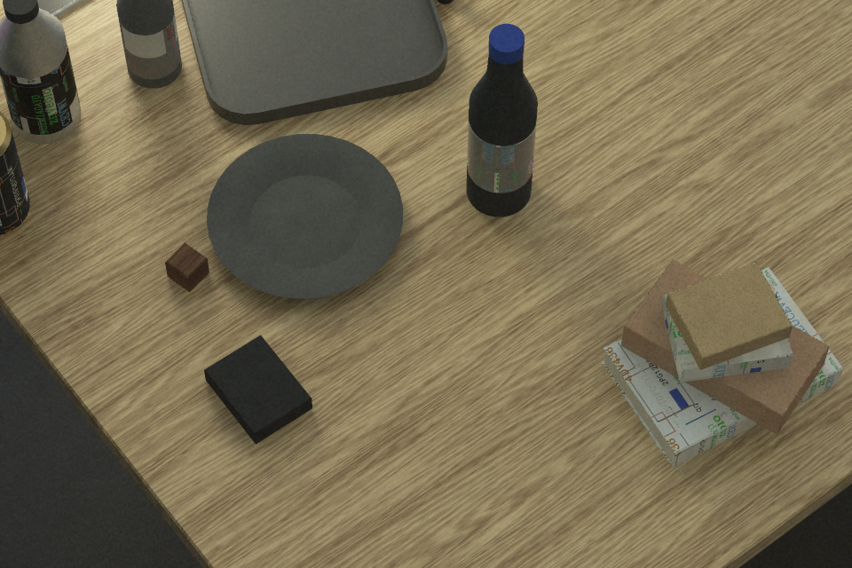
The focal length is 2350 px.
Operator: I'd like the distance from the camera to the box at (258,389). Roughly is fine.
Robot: 7 ft
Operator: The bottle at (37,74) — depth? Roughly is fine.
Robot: 7 ft
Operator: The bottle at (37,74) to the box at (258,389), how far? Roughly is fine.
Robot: 1 ft
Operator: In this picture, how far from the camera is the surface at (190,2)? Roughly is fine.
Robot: 7 ft
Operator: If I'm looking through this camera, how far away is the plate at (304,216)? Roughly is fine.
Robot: 7 ft
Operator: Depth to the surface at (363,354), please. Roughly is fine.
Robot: 7 ft
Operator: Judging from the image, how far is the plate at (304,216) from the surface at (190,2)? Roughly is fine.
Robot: 1 ft
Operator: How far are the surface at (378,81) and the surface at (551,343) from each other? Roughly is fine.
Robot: 1 ft
